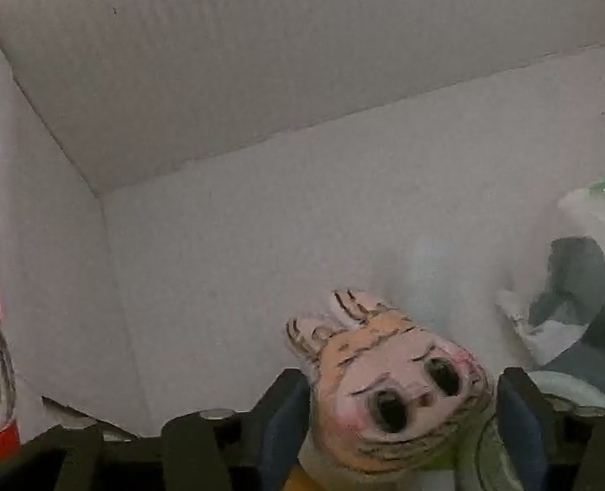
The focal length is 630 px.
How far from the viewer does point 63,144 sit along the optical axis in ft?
0.667

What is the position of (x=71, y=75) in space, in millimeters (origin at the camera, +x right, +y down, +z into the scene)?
(-71, -51, 178)

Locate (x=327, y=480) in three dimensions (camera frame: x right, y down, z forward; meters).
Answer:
(0.006, 0.069, 0.176)

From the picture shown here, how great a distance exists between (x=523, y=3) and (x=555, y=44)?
0.118 ft

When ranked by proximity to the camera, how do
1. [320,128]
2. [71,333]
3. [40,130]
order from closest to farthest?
[71,333] < [40,130] < [320,128]

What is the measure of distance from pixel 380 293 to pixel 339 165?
52mm

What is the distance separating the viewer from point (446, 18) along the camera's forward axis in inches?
8.13

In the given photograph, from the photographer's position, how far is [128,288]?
0.224 m

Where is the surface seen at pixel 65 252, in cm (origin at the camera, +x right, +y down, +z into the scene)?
(-7.1, 0.2, 17.8)

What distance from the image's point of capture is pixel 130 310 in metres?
0.220

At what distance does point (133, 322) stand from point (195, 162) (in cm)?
6.5

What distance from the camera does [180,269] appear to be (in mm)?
225

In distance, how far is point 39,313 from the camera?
14.1cm

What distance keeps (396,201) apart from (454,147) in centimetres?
3.3

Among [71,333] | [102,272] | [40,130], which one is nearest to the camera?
[71,333]

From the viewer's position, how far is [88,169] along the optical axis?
220mm

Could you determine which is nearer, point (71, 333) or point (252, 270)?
point (71, 333)

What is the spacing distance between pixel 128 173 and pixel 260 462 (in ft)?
0.512

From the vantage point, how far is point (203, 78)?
0.654 feet

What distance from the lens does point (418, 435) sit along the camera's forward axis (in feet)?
0.441

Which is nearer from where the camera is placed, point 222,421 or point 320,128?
point 222,421

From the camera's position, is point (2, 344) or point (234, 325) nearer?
point (2, 344)

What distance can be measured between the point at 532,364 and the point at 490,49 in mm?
121
